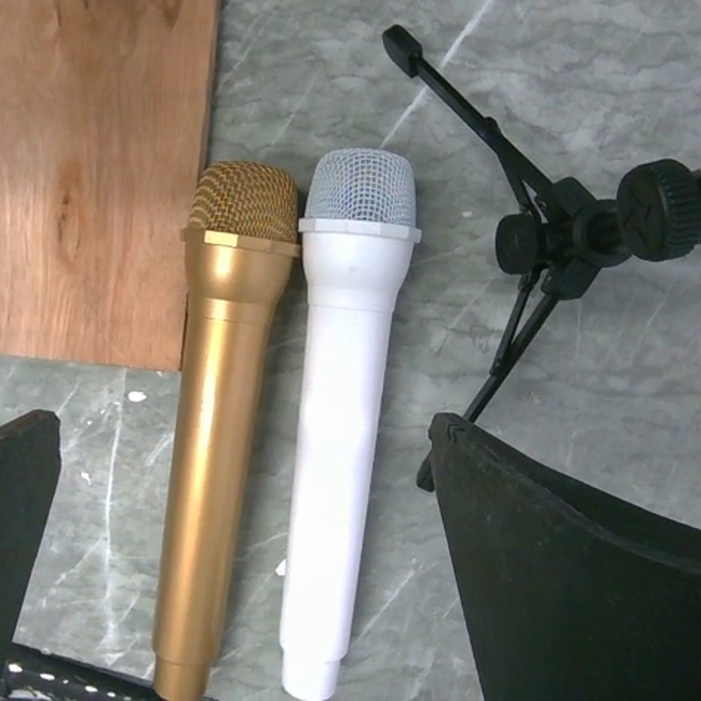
Suppose someone pokes the gold microphone located at (x=213, y=435) so it slides right in the picture; does it go away from the centre or toward the centre of the frame?
toward the centre
If the camera had to dodge the gold microphone located at (x=213, y=435), which way should it dodge, left or right?
right
